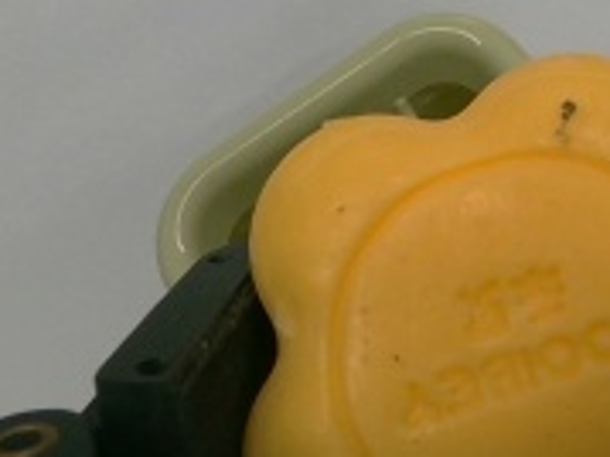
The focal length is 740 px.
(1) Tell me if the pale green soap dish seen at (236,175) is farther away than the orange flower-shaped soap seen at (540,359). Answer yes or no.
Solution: yes
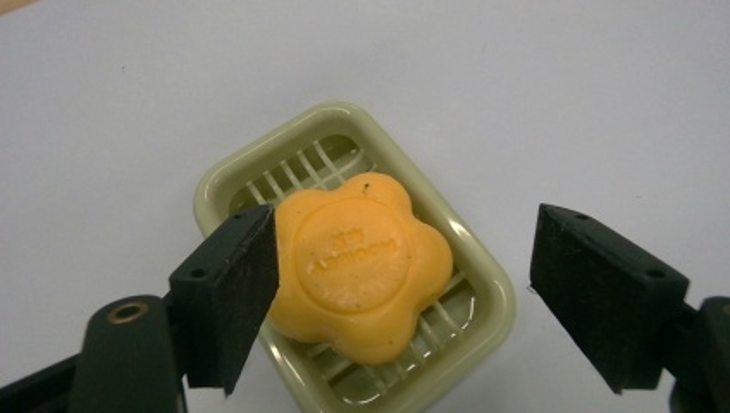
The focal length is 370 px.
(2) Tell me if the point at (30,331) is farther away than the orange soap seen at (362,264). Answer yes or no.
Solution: yes
